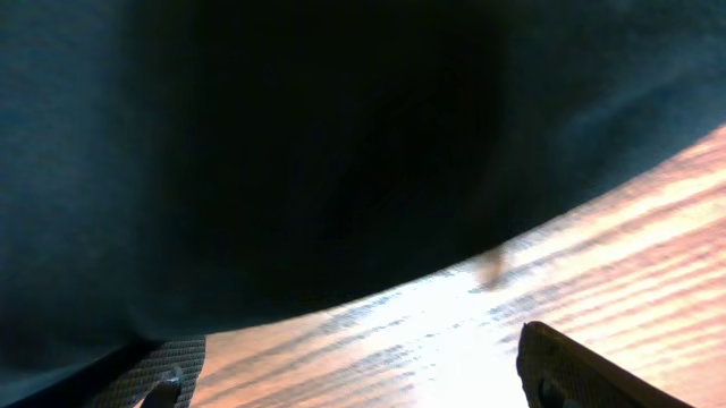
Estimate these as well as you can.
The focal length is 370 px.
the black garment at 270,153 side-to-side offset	left by 0.8 inches
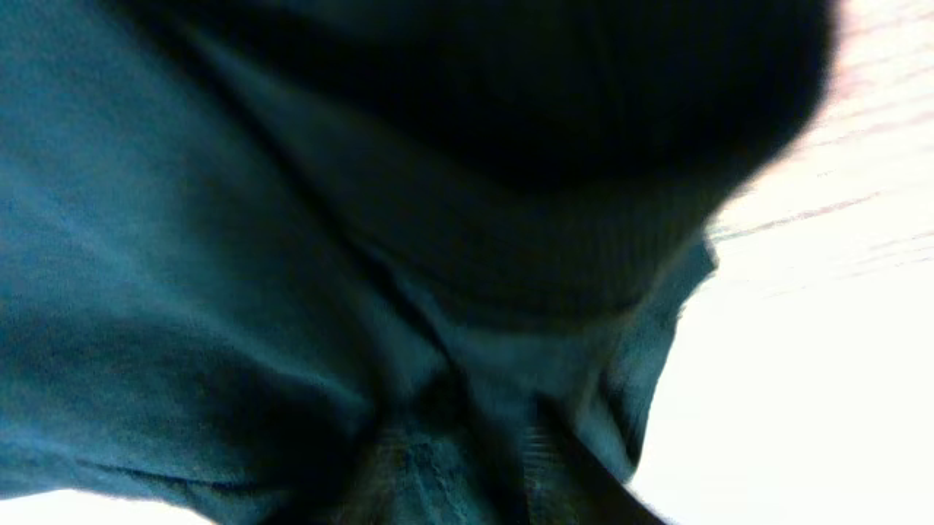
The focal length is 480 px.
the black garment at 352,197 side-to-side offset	left by 1.0 inches
